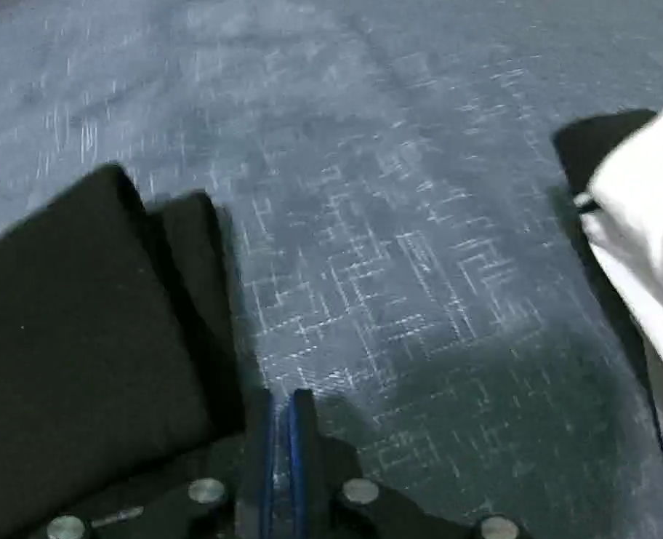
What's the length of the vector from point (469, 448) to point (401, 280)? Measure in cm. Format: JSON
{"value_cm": 6.4}

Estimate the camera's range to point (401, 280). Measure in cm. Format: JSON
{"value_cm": 16.1}

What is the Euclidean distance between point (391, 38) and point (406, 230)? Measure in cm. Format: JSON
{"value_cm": 14.3}

